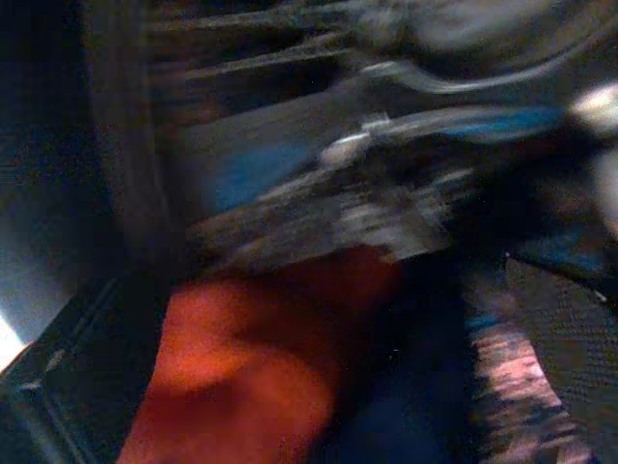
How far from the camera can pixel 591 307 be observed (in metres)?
0.071

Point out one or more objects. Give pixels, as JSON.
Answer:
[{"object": "red garment", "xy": [241, 378]}]

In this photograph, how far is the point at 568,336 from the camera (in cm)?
7.8

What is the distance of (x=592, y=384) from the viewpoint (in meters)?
0.073
